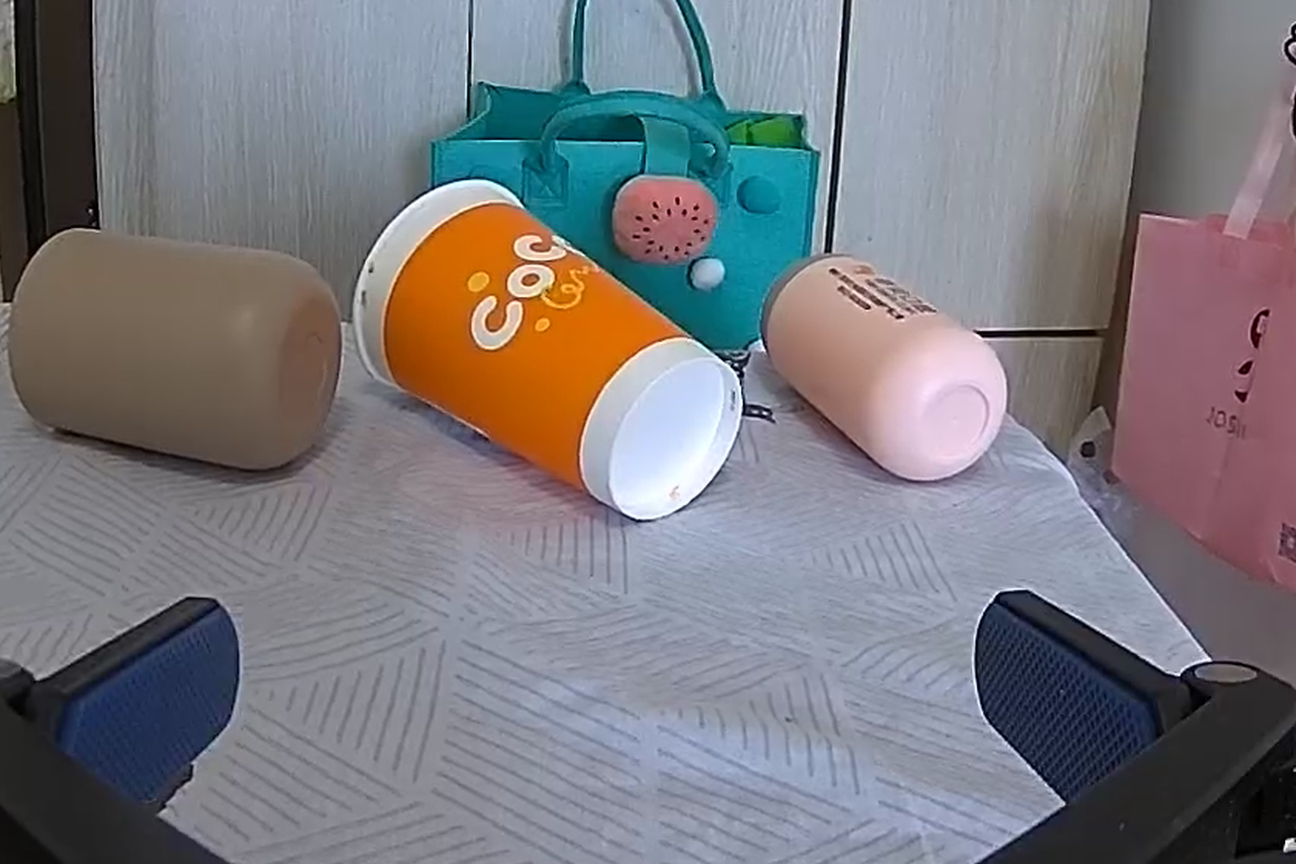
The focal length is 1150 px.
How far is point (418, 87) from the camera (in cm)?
101.4
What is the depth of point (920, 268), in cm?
113.9
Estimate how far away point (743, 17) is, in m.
1.03
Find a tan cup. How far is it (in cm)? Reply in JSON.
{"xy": [174, 348], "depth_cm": 36.2}
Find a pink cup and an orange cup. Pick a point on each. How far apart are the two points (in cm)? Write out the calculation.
Pink cup: at (886, 364), depth ≈ 40.2 cm
Orange cup: at (544, 368), depth ≈ 37.2 cm
Offset across the image ≈ 12.0 cm
Depth offset = 40.2 - 37.2 = 3.0 cm
Straight-line distance = √(offset across the image² + depth offset²) = √(12.0² + 3.0²) = 12.4 cm
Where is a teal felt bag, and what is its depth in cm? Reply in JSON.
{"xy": [629, 184], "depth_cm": 84.7}
